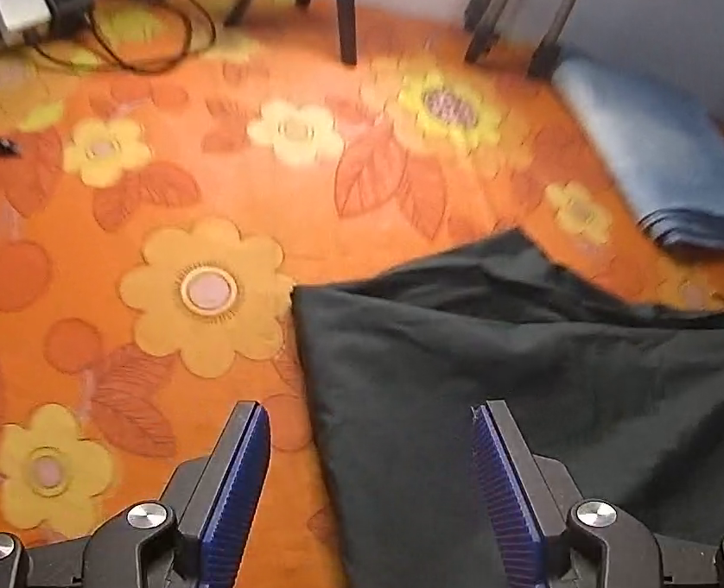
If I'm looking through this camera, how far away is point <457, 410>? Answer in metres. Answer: 0.280 meters
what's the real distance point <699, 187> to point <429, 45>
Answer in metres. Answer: 0.324 meters
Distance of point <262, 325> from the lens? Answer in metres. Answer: 0.294 meters
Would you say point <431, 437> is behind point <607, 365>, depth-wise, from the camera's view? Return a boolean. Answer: false
